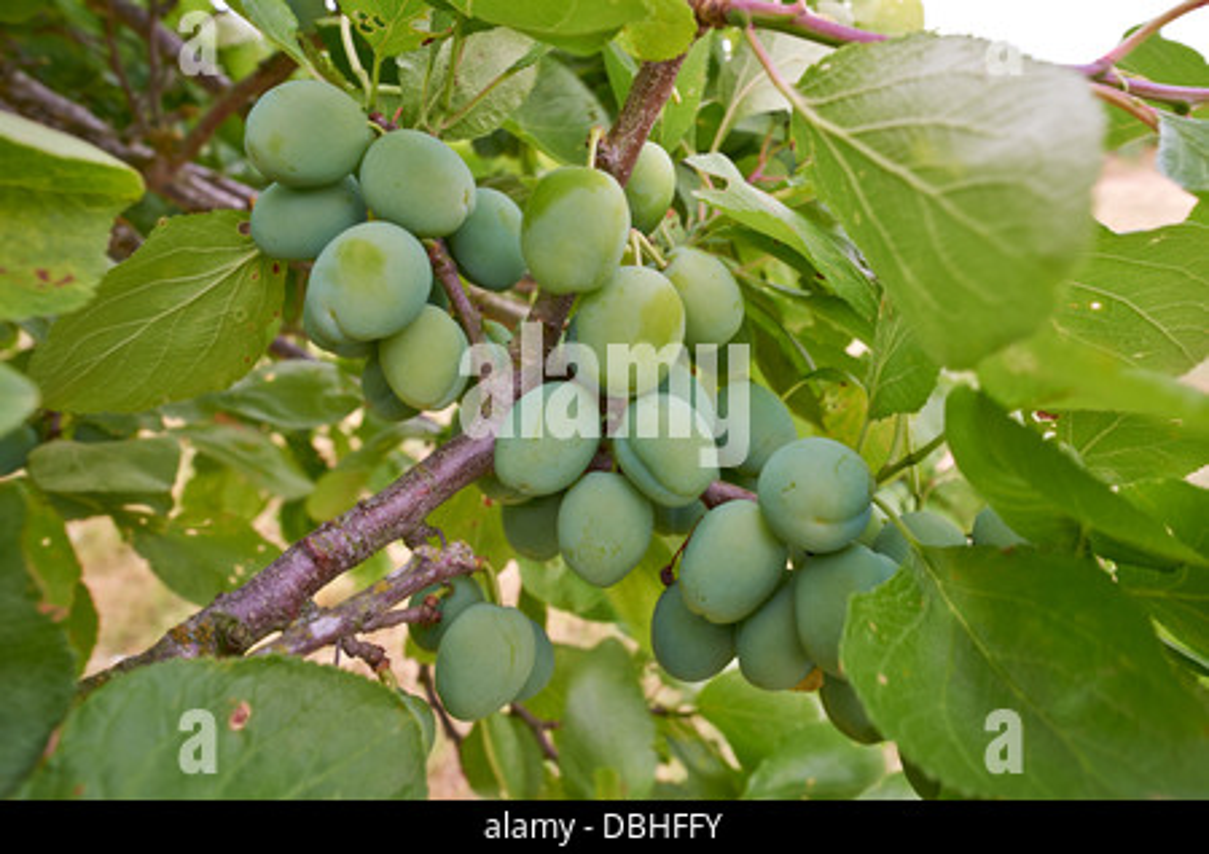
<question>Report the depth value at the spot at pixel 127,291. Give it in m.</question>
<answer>Approx. 0.471 m.</answer>
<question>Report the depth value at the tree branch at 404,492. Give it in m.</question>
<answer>Approx. 0.431 m.</answer>
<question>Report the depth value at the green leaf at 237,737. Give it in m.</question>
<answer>Approx. 0.333 m.</answer>
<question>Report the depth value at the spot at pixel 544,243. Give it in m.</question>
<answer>Approx. 0.411 m.</answer>
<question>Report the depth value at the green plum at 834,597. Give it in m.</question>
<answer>Approx. 0.402 m.</answer>
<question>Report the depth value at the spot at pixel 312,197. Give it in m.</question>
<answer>Approx. 0.446 m.</answer>
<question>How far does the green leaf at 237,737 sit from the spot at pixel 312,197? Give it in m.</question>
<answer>Approx. 0.191 m.</answer>
